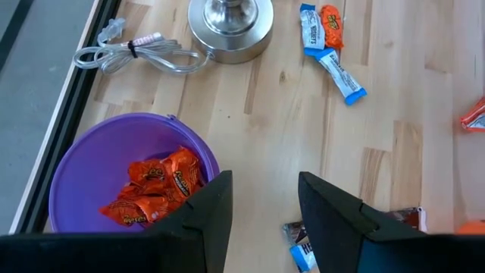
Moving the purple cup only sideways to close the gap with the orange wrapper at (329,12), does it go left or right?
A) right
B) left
A
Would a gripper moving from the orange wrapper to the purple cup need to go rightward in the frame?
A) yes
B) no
B
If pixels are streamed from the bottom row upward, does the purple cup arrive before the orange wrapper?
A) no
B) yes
B
